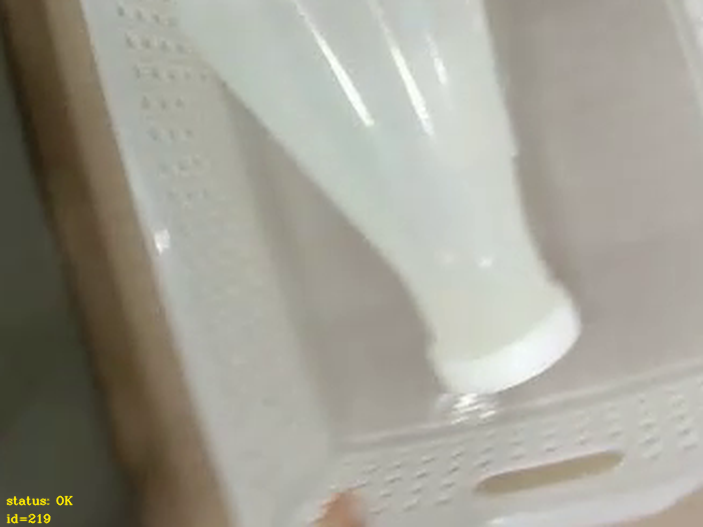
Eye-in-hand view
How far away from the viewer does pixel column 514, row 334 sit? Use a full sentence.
Measured from the camera, pixel column 514, row 334 is 25.0 cm away.

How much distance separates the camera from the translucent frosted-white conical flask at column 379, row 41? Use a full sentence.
The translucent frosted-white conical flask at column 379, row 41 sits 23.1 cm from the camera.

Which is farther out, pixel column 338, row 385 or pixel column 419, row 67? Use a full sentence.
Of pixel column 338, row 385 and pixel column 419, row 67, the one with the larger depth is pixel column 338, row 385.

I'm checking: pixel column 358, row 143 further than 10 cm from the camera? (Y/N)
Y

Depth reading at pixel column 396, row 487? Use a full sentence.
The camera sees pixel column 396, row 487 at a depth of 28.0 cm.

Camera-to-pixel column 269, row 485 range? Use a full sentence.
Pixel column 269, row 485 is at a depth of 27.8 cm.

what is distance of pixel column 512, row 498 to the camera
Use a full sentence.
Pixel column 512, row 498 lies at roughly 24.4 cm from the camera.

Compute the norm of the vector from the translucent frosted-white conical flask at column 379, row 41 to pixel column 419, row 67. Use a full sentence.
The direct distance between the translucent frosted-white conical flask at column 379, row 41 and pixel column 419, row 67 works out to 1.5 cm.

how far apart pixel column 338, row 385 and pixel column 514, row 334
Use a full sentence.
The actual distance between pixel column 338, row 385 and pixel column 514, row 334 is close to 10.0 cm.

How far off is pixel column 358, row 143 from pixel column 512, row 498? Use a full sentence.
distance from pixel column 512, row 498 to pixel column 358, row 143 is roughly 12.5 cm

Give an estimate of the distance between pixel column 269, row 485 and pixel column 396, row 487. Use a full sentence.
A straight line from pixel column 269, row 485 to pixel column 396, row 487 would be 4.6 cm long.

